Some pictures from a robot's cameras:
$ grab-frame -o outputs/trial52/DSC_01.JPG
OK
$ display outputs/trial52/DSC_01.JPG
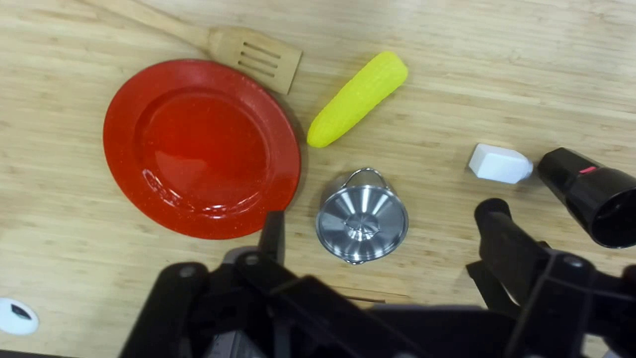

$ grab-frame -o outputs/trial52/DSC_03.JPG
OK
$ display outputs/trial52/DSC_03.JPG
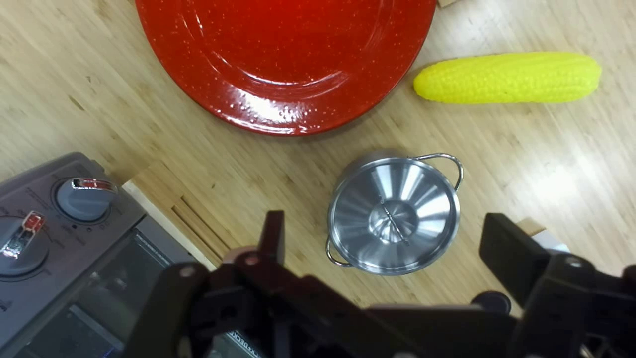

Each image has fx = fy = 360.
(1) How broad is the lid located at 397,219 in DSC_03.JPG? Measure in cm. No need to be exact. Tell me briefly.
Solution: Around 12 cm, I'd say.
